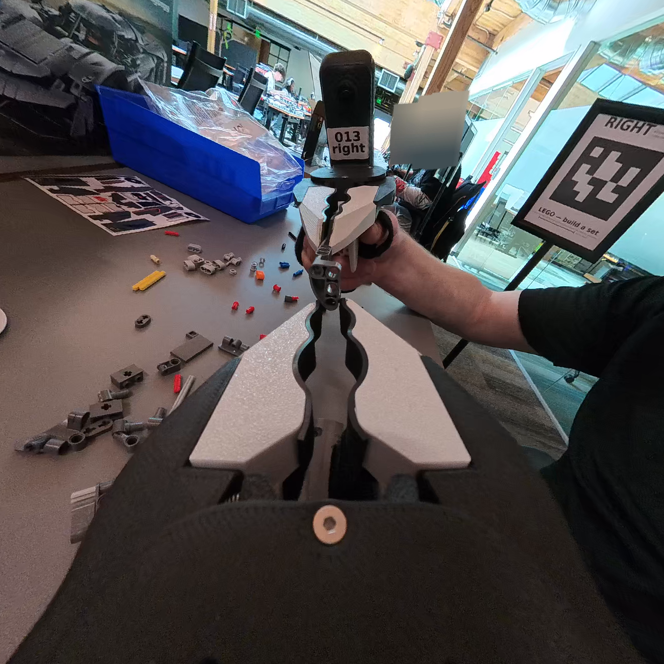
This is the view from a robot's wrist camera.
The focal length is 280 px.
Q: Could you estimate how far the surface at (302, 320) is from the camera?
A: About 114 mm.
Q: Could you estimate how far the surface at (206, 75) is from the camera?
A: About 1892 mm.
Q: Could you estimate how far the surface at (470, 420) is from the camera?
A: About 73 mm.
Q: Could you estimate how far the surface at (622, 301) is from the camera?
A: About 338 mm.
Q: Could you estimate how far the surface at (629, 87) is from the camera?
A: About 3171 mm.
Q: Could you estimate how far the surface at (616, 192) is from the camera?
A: About 678 mm.
